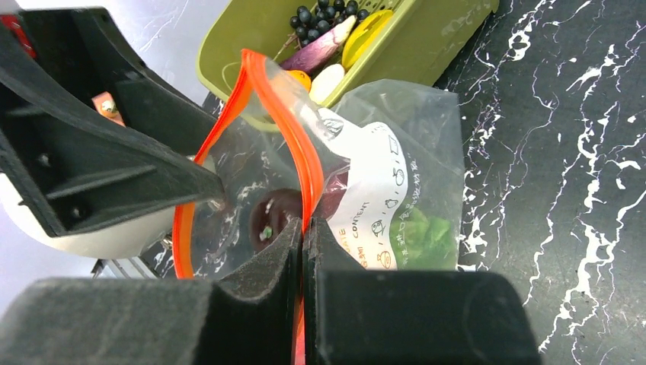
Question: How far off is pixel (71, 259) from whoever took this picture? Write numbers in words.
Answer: Six hundred seventy-three millimetres

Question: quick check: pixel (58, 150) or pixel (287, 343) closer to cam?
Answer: Pixel (287, 343)

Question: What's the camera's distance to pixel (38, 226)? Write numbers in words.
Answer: Four hundred twenty-one millimetres

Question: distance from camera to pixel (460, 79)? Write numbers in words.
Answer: Four hundred twenty-four millimetres

